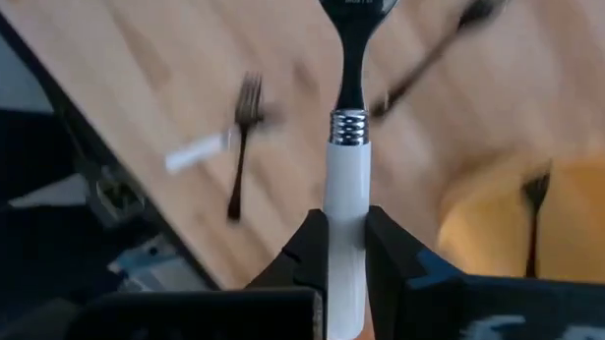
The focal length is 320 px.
Give me the depth of pixel (x=362, y=257). Report lengths in centimetres. Use a full sentence.
From the viewpoint of this photo, pixel (x=362, y=257) is 9.9 centimetres away.
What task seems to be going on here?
The gripper seems to be picking up and moving cutlery.
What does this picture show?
A gripper holds a utensil with a white handle above a wooden surface where a fork and other items are lying.
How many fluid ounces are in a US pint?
16 fluid ounces
Can you tell how far the white-handled utensil @ (x=345, y=190) is from the camera? Report lengths in centimetres. Use a full sentence.
Along the camera's viewing axis, the white-handled utensil @ (x=345, y=190) is 9.7 centimetres out.
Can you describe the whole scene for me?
A utensil with a white handle and a ridged silver collar is held upright between dark gripper fingers. Behind it, a blurry wooden surface has a dark fork and other items on it, and a yellow-orange object sits at the right with another fork against it. The left edge of the view is dark and cluttered.
